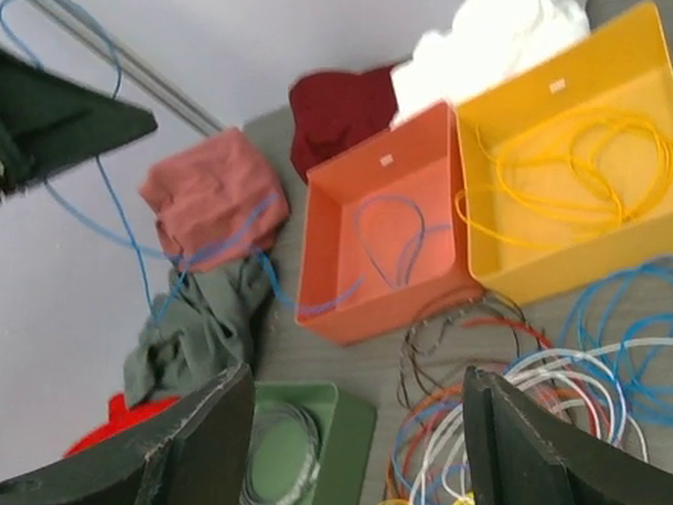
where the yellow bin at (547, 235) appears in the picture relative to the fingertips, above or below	Above.
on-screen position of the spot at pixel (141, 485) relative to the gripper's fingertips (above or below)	Below.
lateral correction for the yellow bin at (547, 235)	Right.
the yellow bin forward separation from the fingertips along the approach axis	30.1 cm.
